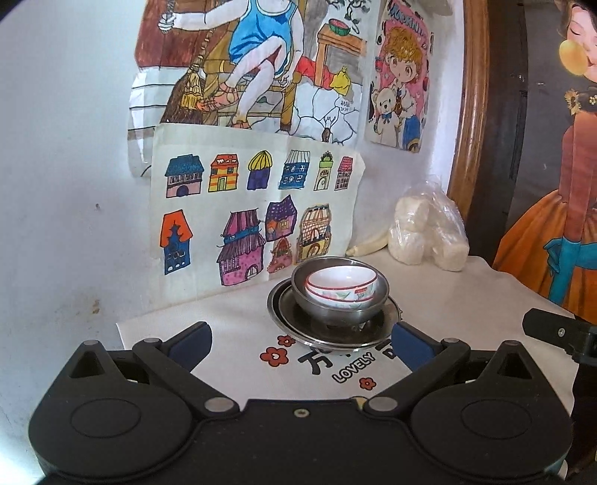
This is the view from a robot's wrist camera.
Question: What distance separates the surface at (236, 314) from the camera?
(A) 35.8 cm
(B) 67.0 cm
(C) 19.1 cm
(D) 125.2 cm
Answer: (A) 35.8 cm

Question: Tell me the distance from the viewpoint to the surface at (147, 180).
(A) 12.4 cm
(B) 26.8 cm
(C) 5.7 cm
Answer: (B) 26.8 cm

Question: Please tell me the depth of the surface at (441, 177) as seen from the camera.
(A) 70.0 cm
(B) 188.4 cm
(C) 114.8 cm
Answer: (A) 70.0 cm

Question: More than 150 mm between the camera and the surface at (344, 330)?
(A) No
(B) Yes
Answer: (B) Yes

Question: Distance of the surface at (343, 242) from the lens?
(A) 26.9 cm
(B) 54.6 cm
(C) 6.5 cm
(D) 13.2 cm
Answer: (B) 54.6 cm

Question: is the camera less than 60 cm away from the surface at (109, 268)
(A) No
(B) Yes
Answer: (B) Yes

